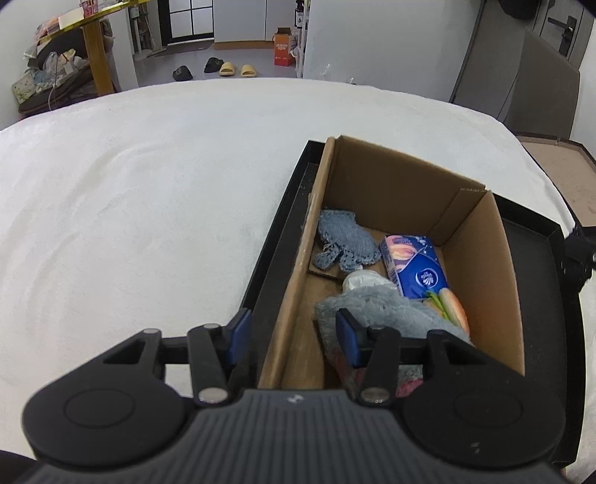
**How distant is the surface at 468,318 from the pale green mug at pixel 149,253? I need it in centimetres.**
No pale green mug in view.

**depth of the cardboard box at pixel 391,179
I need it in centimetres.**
21.6

